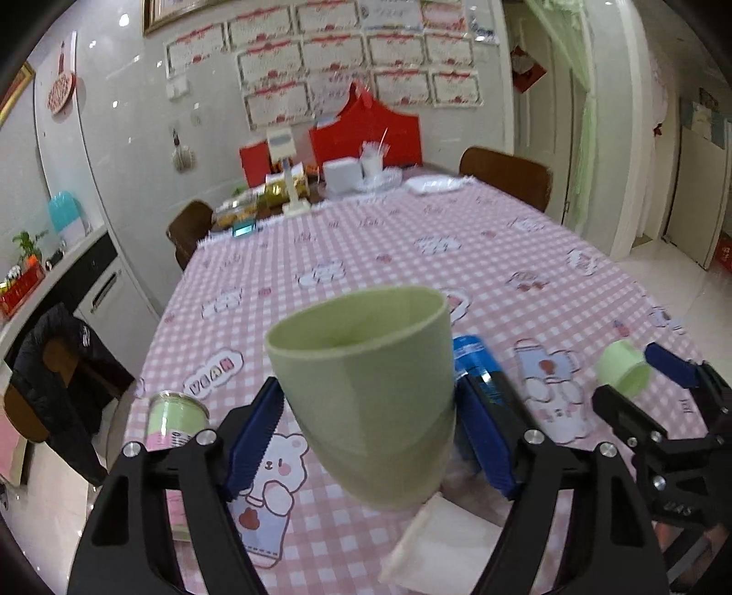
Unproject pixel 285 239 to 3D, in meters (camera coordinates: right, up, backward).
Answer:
(-0.180, 0.144, -0.580)

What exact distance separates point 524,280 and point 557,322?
92mm

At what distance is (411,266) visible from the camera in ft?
1.425

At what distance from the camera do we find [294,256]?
510 mm

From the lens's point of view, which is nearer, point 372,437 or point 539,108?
point 372,437

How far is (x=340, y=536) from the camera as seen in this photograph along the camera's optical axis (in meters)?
0.164

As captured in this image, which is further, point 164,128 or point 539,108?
point 539,108

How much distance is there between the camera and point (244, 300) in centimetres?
42.2

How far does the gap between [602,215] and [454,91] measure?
1.532 metres

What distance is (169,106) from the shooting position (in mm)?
722

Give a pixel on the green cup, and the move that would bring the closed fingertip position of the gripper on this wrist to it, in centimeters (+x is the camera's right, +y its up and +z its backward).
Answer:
(366,389), offset (0.0, 0.9, 4.4)

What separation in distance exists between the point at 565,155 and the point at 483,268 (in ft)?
6.802

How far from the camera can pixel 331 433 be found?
0.096m

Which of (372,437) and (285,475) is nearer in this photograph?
(372,437)

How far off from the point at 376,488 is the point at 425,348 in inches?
2.75

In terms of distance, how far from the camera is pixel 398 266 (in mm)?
439

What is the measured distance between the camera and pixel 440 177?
733 mm

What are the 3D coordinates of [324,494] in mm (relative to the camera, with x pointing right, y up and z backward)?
(-37, -156, -195)

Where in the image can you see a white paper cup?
(439, 545)
